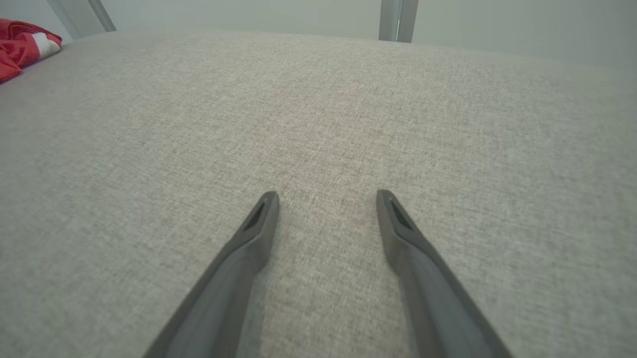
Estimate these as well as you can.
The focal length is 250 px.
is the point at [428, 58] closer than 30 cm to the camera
yes
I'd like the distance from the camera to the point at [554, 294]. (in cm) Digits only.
7.6
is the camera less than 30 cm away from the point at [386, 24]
no
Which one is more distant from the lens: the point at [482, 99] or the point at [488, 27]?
point at [488, 27]
